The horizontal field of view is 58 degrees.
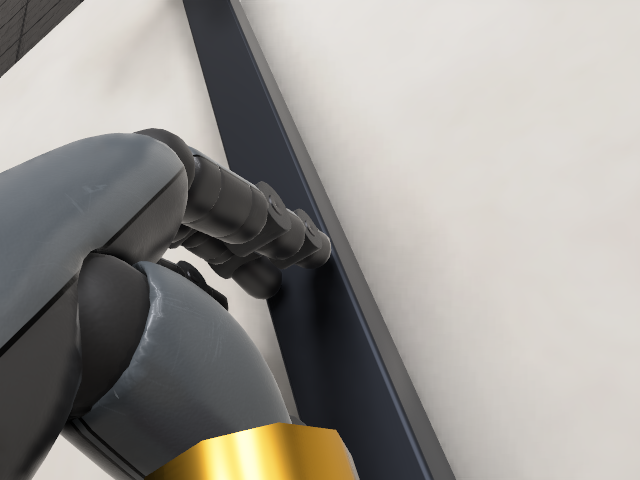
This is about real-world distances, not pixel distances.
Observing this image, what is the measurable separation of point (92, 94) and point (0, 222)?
0.48 metres

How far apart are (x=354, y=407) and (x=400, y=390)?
1.5cm

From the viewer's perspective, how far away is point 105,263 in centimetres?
8.7

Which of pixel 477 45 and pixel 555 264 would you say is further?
pixel 477 45

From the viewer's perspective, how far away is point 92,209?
0.298ft

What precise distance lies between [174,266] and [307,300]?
5.0 cm

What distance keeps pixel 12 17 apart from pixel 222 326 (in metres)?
5.23

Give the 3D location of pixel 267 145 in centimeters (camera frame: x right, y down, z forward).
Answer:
(-2.5, -4.6, 28.1)

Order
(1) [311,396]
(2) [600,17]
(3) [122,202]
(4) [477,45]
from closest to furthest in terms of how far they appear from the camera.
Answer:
(3) [122,202]
(1) [311,396]
(2) [600,17]
(4) [477,45]

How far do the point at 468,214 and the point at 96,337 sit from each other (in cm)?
17.3

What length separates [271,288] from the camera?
0.22m

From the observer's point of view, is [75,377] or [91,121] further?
[91,121]

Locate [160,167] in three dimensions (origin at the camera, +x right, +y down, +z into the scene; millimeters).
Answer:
(-32, -14, 115)

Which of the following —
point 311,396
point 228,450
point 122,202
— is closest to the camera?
point 228,450

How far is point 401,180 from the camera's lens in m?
0.26

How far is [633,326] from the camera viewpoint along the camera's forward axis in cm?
17.4

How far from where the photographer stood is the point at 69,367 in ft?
0.24

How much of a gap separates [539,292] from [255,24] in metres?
0.29

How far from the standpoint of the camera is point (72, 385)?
7.4 cm

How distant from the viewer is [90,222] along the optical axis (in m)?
0.09

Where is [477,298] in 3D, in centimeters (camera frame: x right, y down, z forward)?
(5.6, 2.1, 20.7)

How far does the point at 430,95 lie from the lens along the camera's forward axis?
0.27 m

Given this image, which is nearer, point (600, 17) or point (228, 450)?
point (228, 450)
